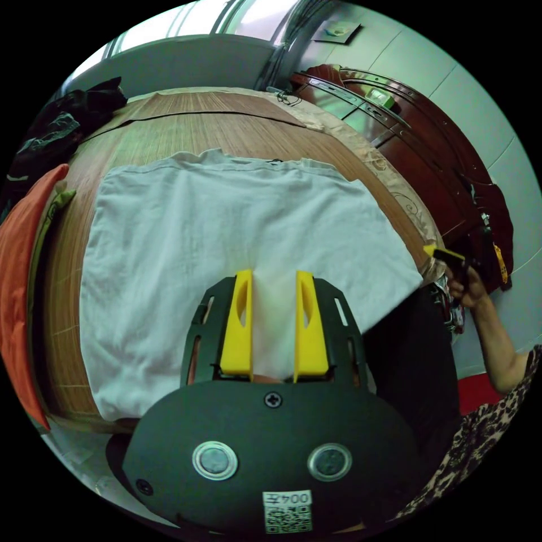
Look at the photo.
pixel (158,279) depth: 15.3 cm
pixel (391,247) z distance from camera: 34.8 cm
closer to camera (pixel (389,255) vs pixel (388,196)): pixel (389,255)
pixel (182,319) to pixel (389,255) dist: 43.3 cm
measured distance pixel (243,227) to pixel (158,279): 13.1 cm
pixel (182,319)/pixel (243,227) farther from lens: pixel (243,227)
pixel (411,289) depth (from camera): 30.6 cm
